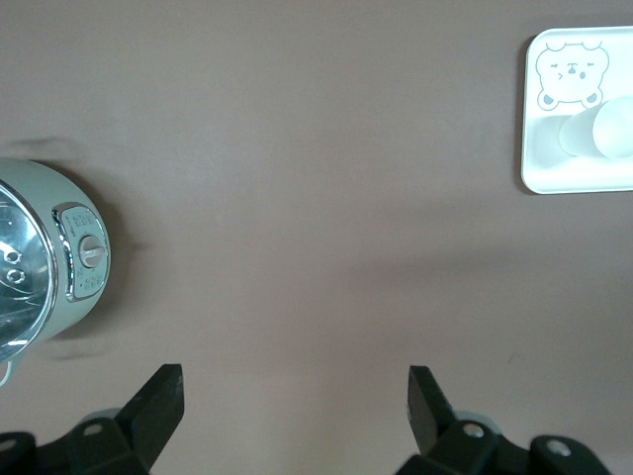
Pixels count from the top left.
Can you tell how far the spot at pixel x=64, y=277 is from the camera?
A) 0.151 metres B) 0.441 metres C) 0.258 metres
B
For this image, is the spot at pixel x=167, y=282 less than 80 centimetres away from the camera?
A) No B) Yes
B
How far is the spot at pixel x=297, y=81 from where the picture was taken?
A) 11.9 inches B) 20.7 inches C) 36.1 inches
B
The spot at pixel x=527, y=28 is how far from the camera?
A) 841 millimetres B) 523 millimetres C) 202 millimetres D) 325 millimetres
B
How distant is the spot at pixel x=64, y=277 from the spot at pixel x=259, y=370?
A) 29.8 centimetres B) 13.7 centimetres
A
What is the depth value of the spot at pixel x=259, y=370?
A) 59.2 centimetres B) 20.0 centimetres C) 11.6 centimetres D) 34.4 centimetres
A
